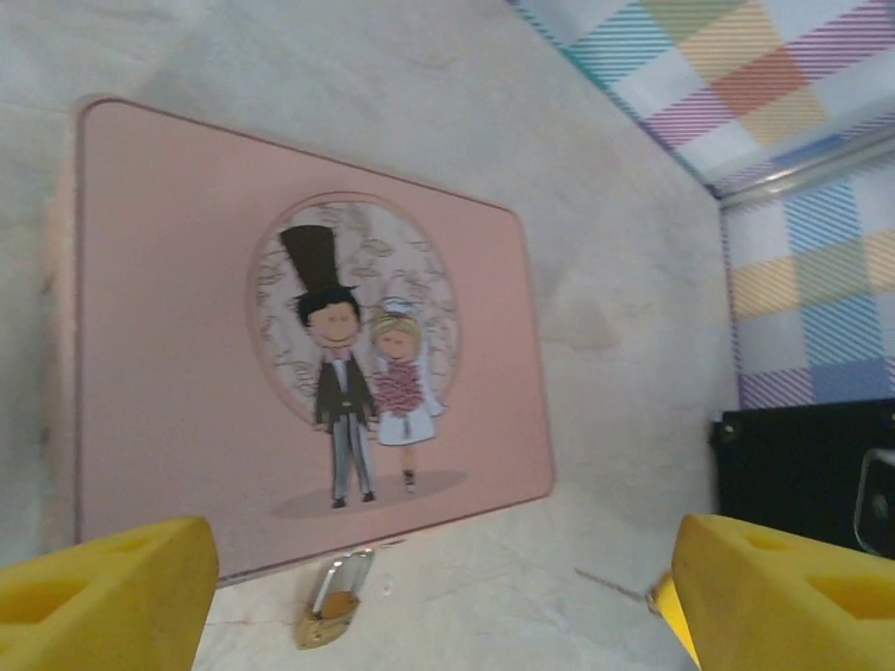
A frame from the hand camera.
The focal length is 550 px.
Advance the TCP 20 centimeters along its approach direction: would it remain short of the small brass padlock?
no

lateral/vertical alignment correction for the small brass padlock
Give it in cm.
left: 5.6 centimeters, down: 17.7 centimeters

